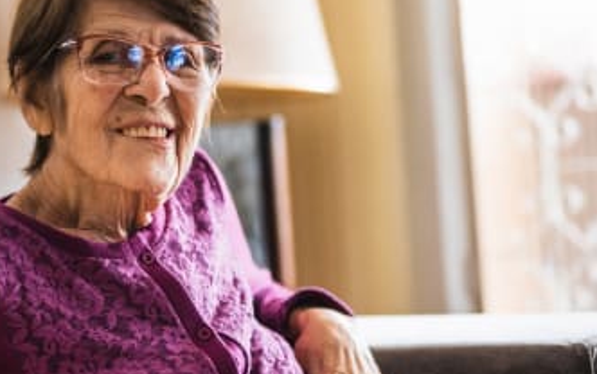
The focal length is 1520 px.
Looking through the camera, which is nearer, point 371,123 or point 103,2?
point 103,2

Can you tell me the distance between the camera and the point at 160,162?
5.05 feet

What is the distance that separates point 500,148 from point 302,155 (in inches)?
15.2

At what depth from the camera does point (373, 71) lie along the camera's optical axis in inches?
119

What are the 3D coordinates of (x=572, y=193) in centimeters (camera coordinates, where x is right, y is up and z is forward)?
(52, -1, 297)

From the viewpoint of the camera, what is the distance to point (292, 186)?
3.08 metres

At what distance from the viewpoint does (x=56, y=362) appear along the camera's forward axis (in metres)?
1.39

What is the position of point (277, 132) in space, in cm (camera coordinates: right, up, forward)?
(-4, 10, 272)

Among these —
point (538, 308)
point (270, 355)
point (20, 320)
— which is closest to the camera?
point (20, 320)

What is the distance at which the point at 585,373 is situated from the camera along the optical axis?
1739 millimetres

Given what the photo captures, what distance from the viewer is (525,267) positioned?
3002 millimetres

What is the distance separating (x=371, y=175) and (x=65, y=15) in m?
1.55

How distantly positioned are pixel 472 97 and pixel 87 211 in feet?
5.26

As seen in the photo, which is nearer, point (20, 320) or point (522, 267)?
point (20, 320)

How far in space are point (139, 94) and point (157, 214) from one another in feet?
0.51

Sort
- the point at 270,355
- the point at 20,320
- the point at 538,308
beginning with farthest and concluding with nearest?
the point at 538,308 → the point at 270,355 → the point at 20,320

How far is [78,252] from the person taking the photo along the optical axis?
147cm

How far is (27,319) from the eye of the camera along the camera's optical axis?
1388 mm

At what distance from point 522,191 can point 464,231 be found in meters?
0.13

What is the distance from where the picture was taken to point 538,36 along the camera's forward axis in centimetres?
299

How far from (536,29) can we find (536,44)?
0.03 meters

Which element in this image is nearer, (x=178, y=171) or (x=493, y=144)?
(x=178, y=171)

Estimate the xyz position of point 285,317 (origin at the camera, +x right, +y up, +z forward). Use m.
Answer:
(-0.02, -0.15, 1.81)
